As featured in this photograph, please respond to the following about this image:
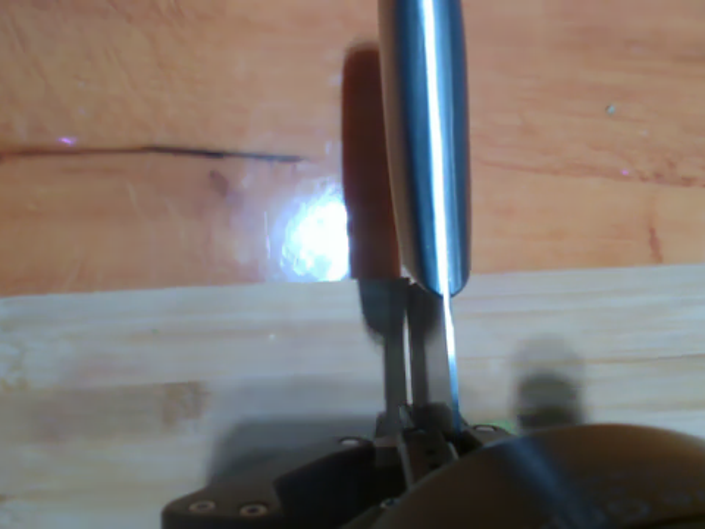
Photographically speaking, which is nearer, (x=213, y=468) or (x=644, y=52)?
(x=213, y=468)

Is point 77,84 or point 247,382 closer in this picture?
point 247,382

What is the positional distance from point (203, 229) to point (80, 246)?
5.1 centimetres

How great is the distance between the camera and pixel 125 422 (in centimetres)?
24.8

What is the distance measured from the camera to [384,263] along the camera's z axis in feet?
0.917

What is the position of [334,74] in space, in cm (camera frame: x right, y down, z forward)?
(-0.8, -8.1, 28.4)

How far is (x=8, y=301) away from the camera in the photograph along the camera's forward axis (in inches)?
9.76

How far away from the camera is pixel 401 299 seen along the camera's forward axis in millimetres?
262

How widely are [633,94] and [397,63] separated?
0.553 ft

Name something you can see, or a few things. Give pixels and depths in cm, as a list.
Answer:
- board [160,353]: 25.1 cm
- round steel handle [425,147]: 16.8 cm

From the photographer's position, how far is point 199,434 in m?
0.250

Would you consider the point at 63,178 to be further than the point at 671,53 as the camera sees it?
No

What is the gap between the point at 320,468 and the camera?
0.410 feet

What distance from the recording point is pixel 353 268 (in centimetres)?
27.8

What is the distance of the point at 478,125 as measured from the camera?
288 mm

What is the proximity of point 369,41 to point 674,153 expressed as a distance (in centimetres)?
13.9

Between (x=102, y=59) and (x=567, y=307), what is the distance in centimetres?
21.6

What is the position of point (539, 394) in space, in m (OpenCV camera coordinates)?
(0.073, 0.051, 0.263)
